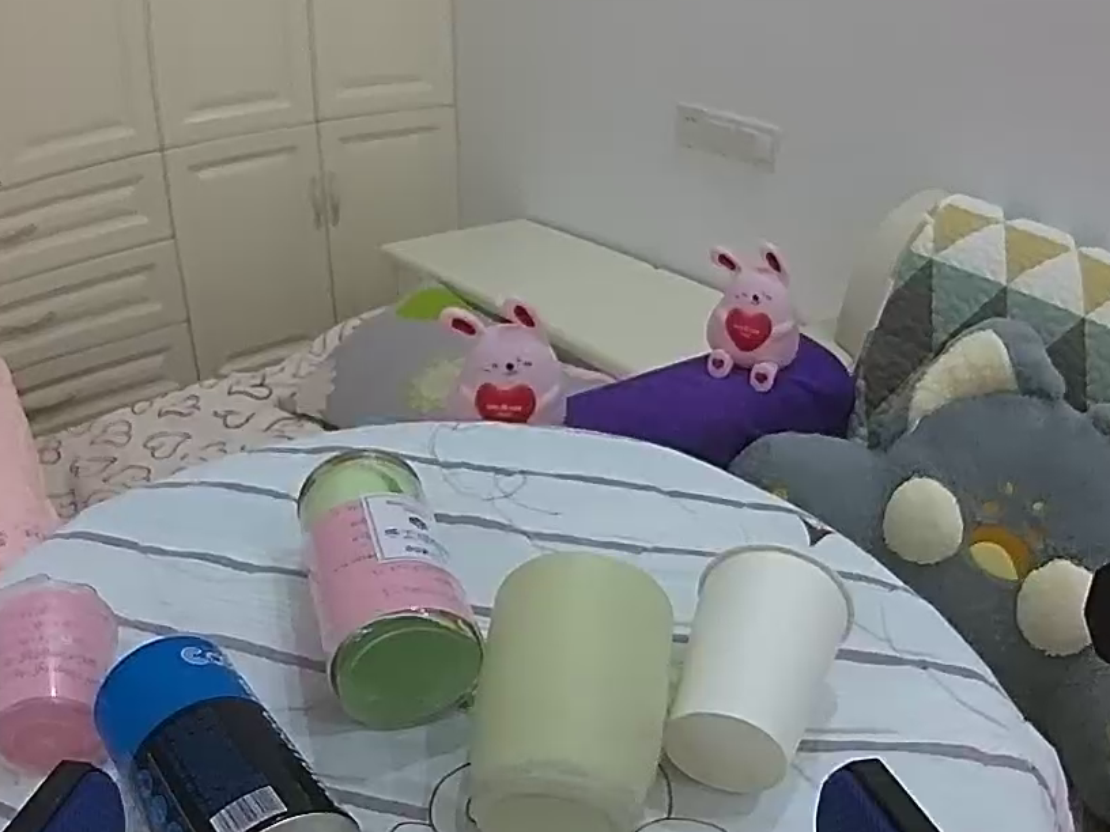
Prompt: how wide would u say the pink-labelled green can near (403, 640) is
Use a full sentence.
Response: The real-world width of the pink-labelled green can near (403, 640) is close to 6.3 centimeters.

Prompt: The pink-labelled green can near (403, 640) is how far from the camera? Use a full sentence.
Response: The camera is separated from the pink-labelled green can near (403, 640) by 33.1 centimeters.

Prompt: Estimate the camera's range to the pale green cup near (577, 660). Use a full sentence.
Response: The camera sees the pale green cup near (577, 660) at a depth of 30.1 centimeters.

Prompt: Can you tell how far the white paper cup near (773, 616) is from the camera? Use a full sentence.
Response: The white paper cup near (773, 616) has a depth from the camera of 32.0 centimeters.

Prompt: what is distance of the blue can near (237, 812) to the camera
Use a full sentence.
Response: The z-distance from the camera to the blue can near (237, 812) is 25.2 centimeters.

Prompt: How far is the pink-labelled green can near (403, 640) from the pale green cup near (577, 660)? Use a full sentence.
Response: Between the pink-labelled green can near (403, 640) and the pale green cup near (577, 660), the distance is 7.2 centimeters.

